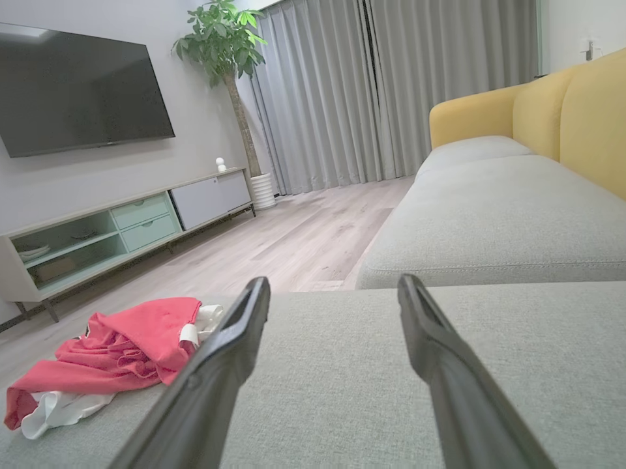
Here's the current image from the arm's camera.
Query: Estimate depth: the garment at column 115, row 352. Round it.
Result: approximately 0.4 meters
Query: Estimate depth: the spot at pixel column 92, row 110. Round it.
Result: approximately 2.2 meters
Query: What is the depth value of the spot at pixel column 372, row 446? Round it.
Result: approximately 0.2 meters
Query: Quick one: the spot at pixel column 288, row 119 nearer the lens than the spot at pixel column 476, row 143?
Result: no
